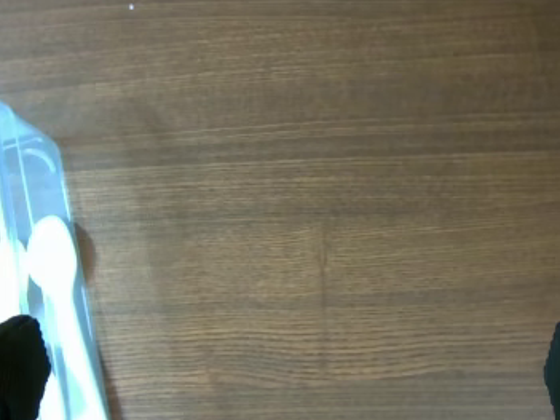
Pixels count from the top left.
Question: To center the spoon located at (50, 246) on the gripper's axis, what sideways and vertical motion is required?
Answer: left: 6 in, down: 5 in

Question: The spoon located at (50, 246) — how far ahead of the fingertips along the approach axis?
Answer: 8 in

